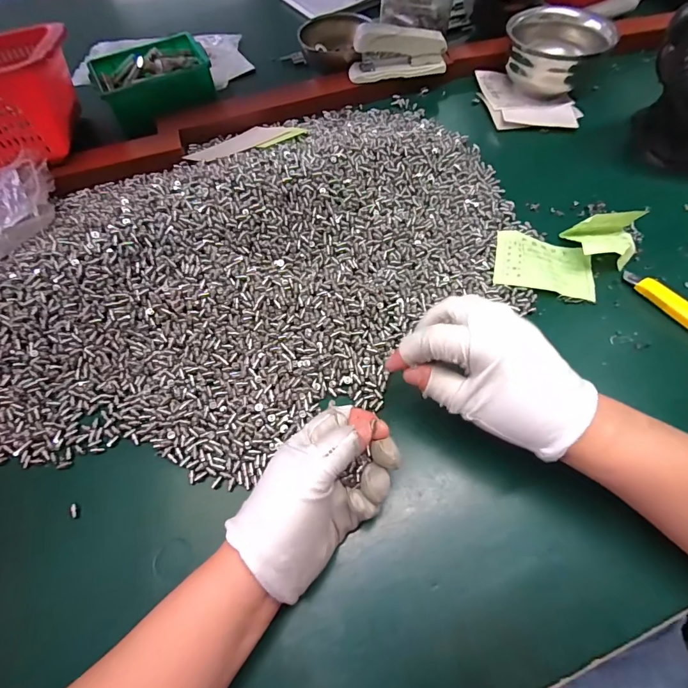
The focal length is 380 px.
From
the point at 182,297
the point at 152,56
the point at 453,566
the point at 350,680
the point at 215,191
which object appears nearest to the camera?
the point at 350,680

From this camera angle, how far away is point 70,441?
30.6cm

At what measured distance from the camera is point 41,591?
0.939 ft

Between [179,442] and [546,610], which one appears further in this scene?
[179,442]

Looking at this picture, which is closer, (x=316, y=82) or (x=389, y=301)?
(x=389, y=301)

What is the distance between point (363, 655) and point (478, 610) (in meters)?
0.077

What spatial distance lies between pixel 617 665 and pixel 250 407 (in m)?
0.398

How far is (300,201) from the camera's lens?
1.257 ft

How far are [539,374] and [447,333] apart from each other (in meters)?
0.060

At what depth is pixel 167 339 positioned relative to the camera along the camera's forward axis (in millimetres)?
332

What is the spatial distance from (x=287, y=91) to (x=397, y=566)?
609 mm

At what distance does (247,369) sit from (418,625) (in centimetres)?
21.7

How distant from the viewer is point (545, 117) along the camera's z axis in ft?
1.570

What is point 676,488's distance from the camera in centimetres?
21.6

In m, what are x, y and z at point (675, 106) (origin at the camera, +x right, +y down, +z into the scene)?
(0.344, -0.247, 0.396)

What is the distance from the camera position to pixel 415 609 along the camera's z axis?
0.799 feet

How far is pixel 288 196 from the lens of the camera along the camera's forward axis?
1.251 ft

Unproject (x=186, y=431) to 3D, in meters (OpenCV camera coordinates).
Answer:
(-0.125, 0.069, 0.303)

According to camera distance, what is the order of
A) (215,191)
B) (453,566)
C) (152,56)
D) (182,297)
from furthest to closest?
(152,56)
(215,191)
(182,297)
(453,566)

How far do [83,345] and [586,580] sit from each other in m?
0.419

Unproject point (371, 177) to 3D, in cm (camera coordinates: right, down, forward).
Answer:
(3.0, -17.9, 41.0)

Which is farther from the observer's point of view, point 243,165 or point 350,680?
point 243,165

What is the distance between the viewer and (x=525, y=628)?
0.235 meters
